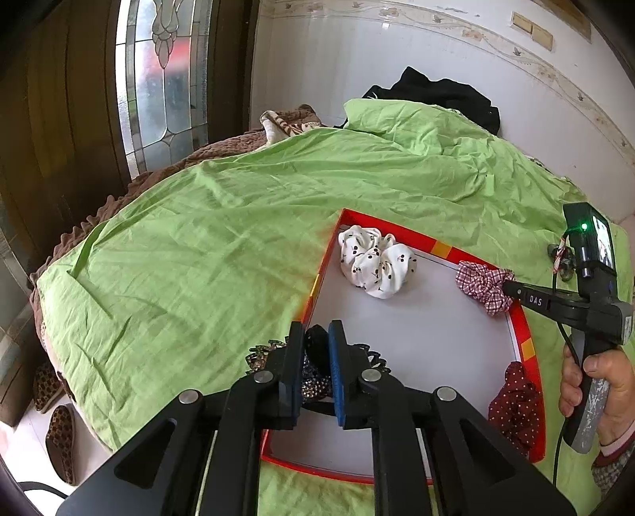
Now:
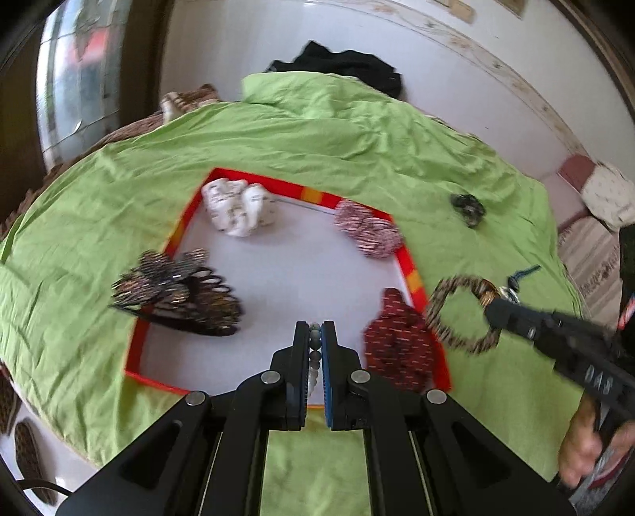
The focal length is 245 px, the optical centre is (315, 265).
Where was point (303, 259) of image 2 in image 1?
[438, 324]
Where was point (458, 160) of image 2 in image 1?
[555, 206]
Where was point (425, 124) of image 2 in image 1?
[526, 166]
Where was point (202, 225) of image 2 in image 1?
[335, 276]
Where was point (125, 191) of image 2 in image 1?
[237, 221]
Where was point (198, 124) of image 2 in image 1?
[306, 149]
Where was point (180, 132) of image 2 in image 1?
[287, 156]
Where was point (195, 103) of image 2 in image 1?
[296, 124]
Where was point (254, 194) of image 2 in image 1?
[402, 254]
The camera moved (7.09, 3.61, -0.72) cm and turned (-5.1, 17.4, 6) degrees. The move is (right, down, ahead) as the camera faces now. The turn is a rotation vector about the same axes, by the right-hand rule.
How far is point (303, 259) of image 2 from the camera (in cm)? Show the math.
Match in image 1: (438, 324)
Lens distortion: too large to triangulate
Depth ≈ 26.2 cm
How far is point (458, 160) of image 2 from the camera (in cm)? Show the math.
Match in image 1: (555, 206)
Lens distortion: too large to triangulate
Depth ≈ 54.0 cm
